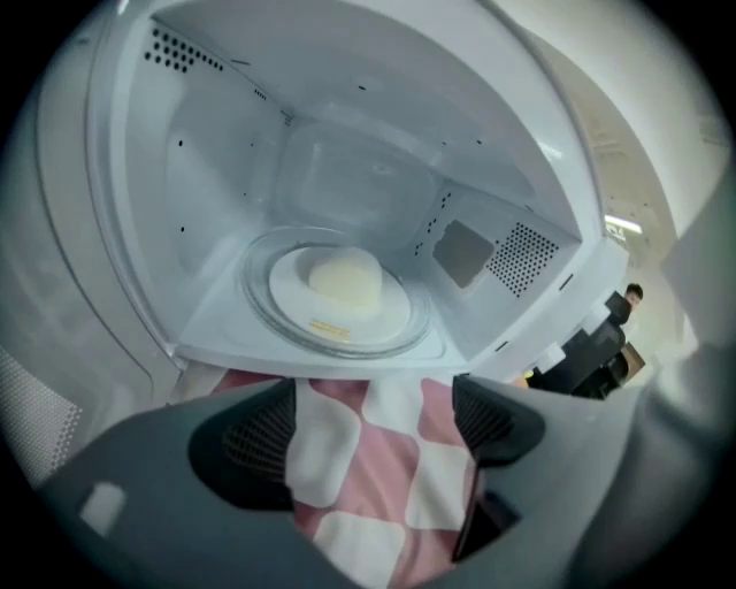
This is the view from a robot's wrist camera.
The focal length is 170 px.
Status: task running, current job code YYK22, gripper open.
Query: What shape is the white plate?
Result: Round
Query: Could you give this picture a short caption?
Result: Gripper facing a plate in an open microwave
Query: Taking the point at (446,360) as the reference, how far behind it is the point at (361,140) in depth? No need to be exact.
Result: 4 cm
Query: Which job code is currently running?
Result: The current job code is YYK22.
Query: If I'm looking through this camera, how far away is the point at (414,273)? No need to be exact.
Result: 30 cm
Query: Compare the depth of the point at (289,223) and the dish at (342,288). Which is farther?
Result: the point at (289,223)
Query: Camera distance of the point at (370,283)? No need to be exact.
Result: 18 cm
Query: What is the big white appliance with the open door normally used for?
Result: Heating food
